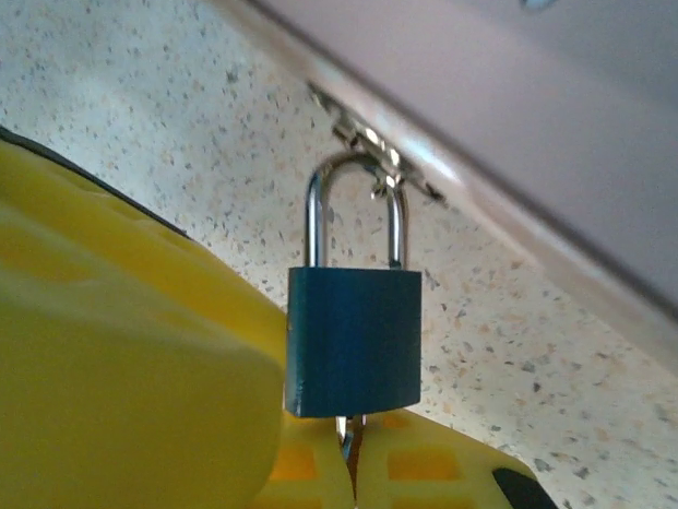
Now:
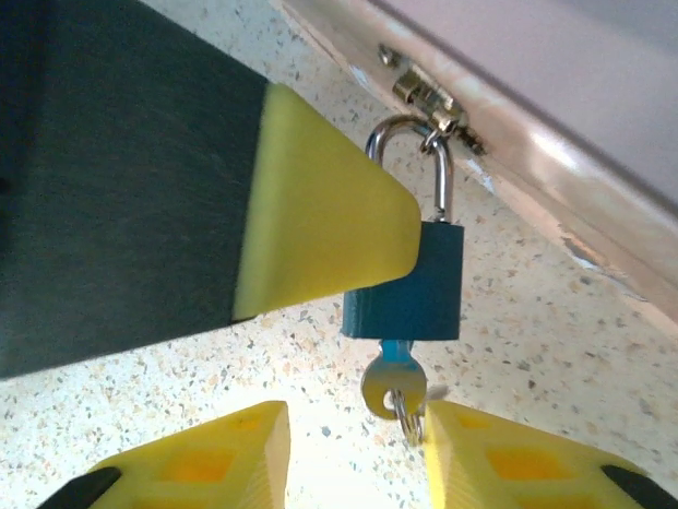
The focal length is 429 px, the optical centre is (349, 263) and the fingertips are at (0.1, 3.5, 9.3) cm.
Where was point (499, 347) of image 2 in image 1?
[501, 347]
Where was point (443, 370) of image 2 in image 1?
[439, 372]
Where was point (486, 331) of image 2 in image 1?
[487, 329]
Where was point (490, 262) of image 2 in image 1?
[492, 251]
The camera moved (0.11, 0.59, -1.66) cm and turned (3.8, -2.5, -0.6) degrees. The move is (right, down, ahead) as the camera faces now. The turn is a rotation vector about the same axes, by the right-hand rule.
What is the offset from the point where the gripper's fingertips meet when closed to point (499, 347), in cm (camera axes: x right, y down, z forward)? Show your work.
Match in image 1: (501, 347)
Lens distortion: small
Without the rotation = (501, 347) rotated by (-3.8, 2.5, 0.6) degrees = (524, 380)
Shift in y = 380 − 347 = 33 px
Pixels from centre = 380 − 263 = 117 px
Depth = (focal length × move down − pixels from centre × move ahead) / shift = (429 × 0.59 − 117 × (-1.66)) / 33 = (253.11 − (-194.22)) / 33 = 447.33 / 33 = 13.6 cm
Right of the camera = (x − centre x) × depth / focal length = (499 − 349) × 13.6 / 429 = 4.8 cm
Down from the camera = (y − centre y) × depth / focal length = (347 − 263) × 13.6 / 429 = 2.7 cm
Offset = (right, down, depth) − fingertips = (4.8, 2.7, 13.6) − (0.1, 3.5, 9.3) = (4.7, -0.8, 4.3) cm
If I closed now, would that point be between the fingertips? no
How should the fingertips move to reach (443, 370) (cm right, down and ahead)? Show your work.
Match in image 1: (439, 372)
Lens distortion: small
Without the rotation = (439, 372) rotated by (-3.8, 2.5, 0.6) degrees = (459, 405)
Shift in y = 405 − 370 = 35 px
Pixels from centre = 405 − 263 = 142 px
Depth = (focal length × move down − pixels from centre × move ahead) / shift = (429 × 0.59 − 142 × (-1.66)) / 35 = (253.11 − (-235.72)) / 35 = 488.83 / 35 = 14.0 cm
Right of the camera = (x − centre x) × depth / focal length = (443 − 349) × 14.0 / 429 = 3.1 cm
Down from the camera = (y − centre y) × depth / focal length = (370 − 263) × 14.0 / 429 = 3.5 cm
Offset = (right, down, depth) − fingertips = (3.1, 3.5, 14.0) − (0.1, 3.5, 9.3) = (3.0, 0.0, 4.7) cm
If I closed now, would that point be between the fingertips? no
